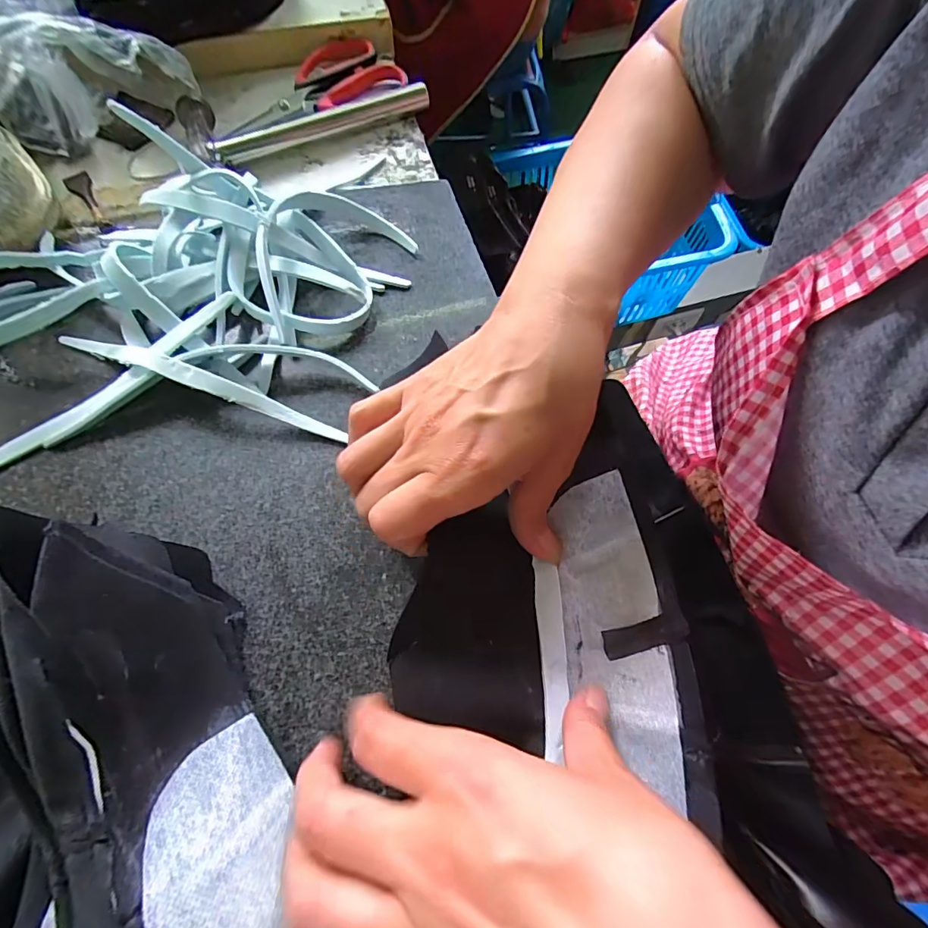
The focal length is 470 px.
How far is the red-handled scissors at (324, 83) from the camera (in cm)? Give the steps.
Edge pixels: (225, 135), (398, 82)
Actual span parallel to the image plane ≈ 17.4 cm
Span in pixels = sqrt((398 - 225)^2 + (135 - 82)^2) = 181 px
Distance = focal length * actual span / span in pixels = 470 * 17.4 / 181 = 45.2 cm
